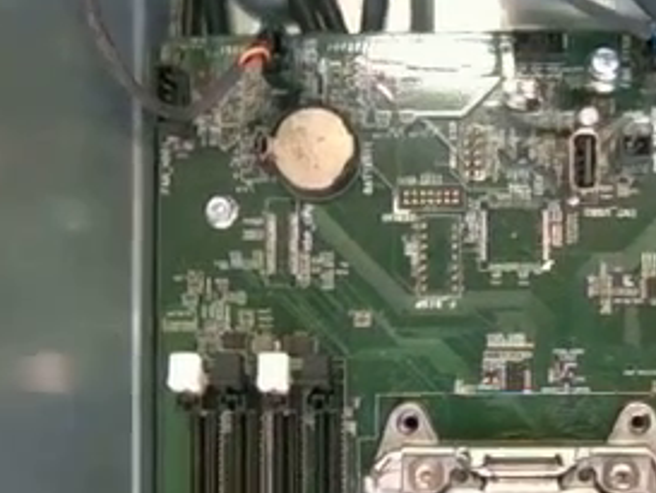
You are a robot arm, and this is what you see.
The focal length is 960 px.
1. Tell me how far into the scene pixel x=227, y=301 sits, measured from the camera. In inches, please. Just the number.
9.5
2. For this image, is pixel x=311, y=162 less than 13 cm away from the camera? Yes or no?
No
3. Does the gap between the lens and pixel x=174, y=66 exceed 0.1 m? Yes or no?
Yes
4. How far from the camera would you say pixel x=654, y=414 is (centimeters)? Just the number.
21.7
